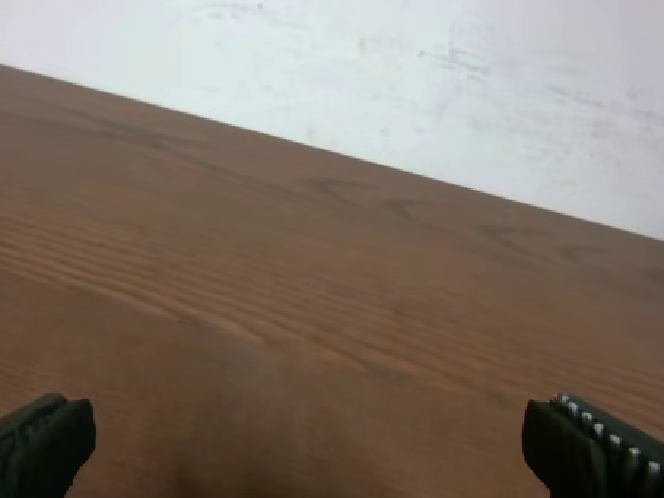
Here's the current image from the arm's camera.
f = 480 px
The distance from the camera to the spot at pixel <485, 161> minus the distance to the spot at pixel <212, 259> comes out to twenty-two centimetres.
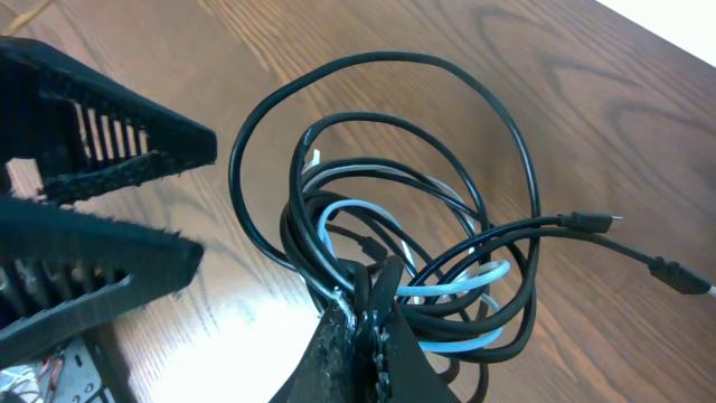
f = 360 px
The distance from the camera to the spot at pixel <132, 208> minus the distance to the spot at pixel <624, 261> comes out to fourteen centimetres.
